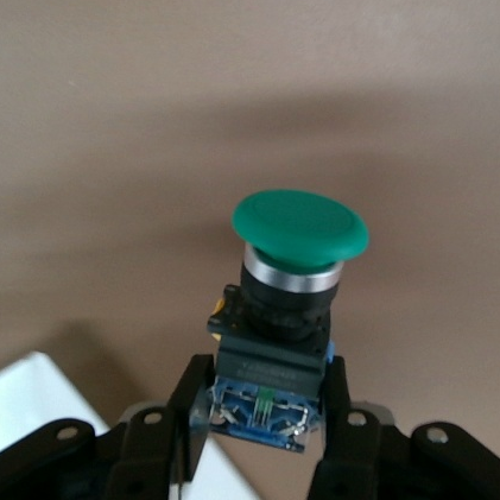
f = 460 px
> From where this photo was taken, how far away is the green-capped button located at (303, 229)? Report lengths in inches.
about 5.0 inches
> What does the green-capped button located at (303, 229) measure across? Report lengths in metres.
about 0.037 metres
